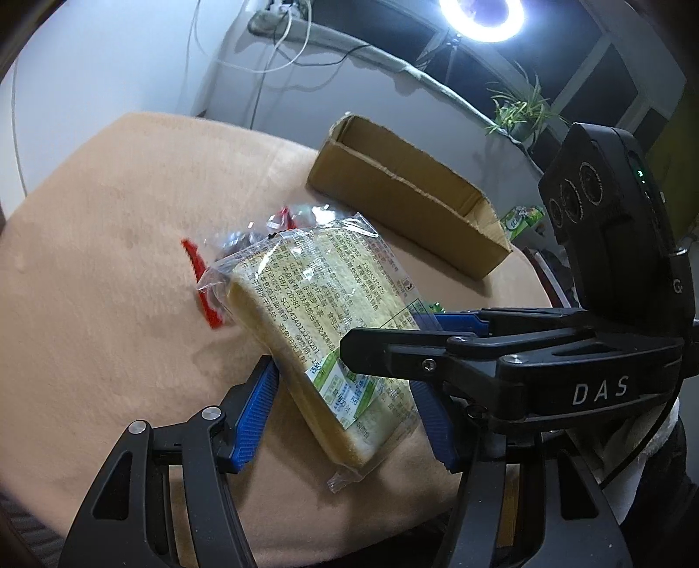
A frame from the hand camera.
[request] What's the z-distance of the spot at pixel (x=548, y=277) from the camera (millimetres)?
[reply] 834 millimetres
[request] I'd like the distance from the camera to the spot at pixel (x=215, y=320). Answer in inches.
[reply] 6.0 inches
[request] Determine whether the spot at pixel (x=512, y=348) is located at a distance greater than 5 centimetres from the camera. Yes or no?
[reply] yes
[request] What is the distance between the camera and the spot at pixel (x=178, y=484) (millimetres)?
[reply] 89 millimetres
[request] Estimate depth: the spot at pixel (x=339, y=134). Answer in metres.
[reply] 0.335 metres
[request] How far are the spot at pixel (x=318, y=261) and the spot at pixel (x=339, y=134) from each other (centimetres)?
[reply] 29.7 centimetres
